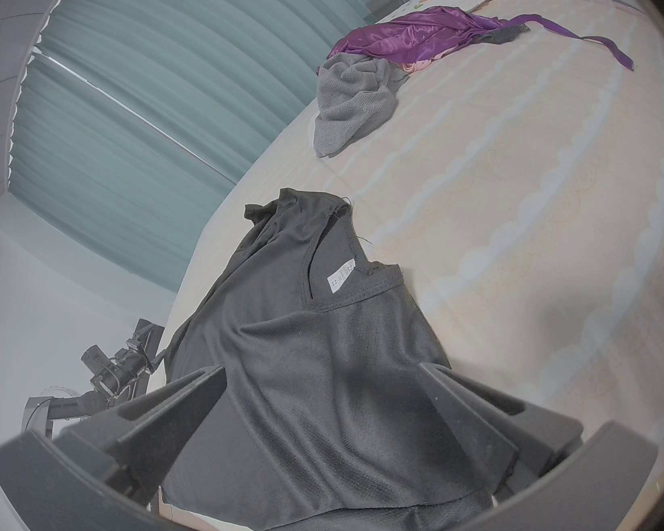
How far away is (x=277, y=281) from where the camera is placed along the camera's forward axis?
10.24 inches

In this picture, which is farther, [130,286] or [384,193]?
[130,286]

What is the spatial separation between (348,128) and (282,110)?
1.35 m

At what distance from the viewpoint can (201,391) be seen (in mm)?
66

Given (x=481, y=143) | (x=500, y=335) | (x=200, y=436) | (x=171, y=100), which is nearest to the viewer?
(x=500, y=335)

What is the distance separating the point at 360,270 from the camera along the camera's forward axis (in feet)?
0.56

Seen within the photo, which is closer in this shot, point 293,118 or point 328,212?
point 328,212

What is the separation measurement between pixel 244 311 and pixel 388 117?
36.4 centimetres

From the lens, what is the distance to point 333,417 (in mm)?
124

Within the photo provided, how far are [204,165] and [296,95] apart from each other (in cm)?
86.5

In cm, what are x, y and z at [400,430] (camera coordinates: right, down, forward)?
(3.9, 9.0, 9.5)

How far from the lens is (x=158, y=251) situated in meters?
1.73

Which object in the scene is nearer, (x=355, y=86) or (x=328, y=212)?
(x=328, y=212)

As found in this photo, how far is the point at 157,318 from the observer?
179.3 cm

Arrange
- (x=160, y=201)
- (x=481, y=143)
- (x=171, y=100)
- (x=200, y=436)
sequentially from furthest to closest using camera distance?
(x=160, y=201)
(x=171, y=100)
(x=200, y=436)
(x=481, y=143)

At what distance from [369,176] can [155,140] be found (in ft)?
5.89

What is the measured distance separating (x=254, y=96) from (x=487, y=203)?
1617 millimetres

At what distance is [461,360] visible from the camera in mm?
100

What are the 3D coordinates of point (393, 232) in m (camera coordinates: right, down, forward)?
(0.053, -0.028, 0.176)

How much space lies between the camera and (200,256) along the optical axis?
824mm

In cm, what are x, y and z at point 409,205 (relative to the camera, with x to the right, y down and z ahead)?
(6.9, -5.2, 17.7)

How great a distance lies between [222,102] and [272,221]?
1.42 meters

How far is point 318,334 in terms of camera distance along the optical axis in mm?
170
